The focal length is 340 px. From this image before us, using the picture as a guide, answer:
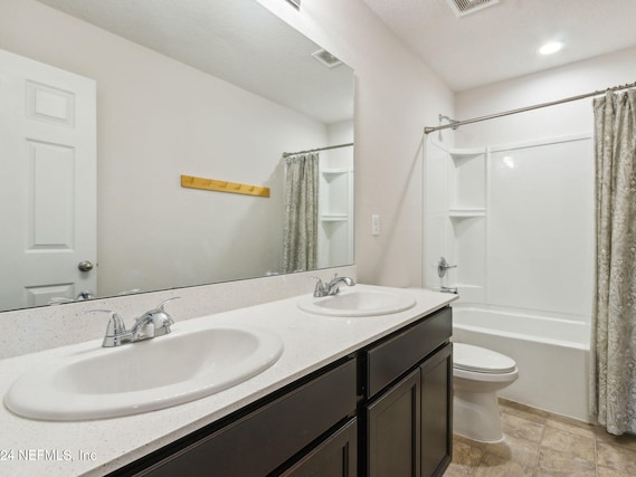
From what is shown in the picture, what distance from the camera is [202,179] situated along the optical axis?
3.88 feet

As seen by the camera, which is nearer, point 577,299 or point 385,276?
point 385,276

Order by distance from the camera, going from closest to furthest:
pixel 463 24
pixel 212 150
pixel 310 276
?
1. pixel 212 150
2. pixel 310 276
3. pixel 463 24

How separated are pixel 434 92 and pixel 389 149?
100 centimetres

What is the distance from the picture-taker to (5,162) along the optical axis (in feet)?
2.56

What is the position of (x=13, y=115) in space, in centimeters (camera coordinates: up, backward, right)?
(28, -79, -69)

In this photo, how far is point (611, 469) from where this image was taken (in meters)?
1.58

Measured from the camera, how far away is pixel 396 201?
2.20 meters

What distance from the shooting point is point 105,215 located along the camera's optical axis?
3.11 feet

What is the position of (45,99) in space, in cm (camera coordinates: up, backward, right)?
(34, -84, -66)

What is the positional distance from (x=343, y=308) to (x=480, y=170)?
2183 millimetres

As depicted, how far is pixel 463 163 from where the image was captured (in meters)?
3.05

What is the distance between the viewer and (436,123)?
274 cm

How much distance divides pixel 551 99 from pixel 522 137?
334 millimetres

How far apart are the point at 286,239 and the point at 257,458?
0.93m

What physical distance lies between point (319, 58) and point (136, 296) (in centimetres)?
131

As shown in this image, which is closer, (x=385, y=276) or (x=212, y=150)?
(x=212, y=150)

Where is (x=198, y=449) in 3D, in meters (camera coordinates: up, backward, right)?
(-0.33, -0.53, -0.19)

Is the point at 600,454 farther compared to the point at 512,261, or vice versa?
the point at 512,261

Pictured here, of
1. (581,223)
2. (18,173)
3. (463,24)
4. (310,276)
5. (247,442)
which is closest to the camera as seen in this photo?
(247,442)

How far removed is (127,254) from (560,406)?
2510mm

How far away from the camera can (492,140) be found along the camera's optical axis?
9.58ft

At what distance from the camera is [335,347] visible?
0.84 meters
